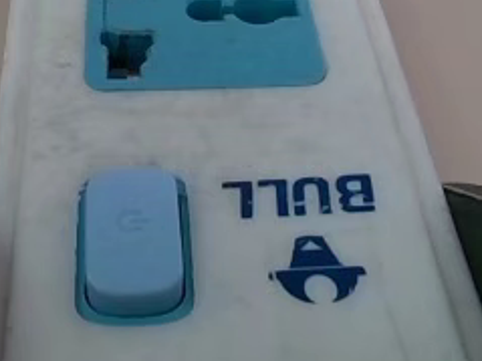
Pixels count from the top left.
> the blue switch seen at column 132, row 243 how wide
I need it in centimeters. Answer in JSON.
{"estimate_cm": 1.2}
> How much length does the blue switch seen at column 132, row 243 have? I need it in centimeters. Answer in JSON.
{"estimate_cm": 1.7}
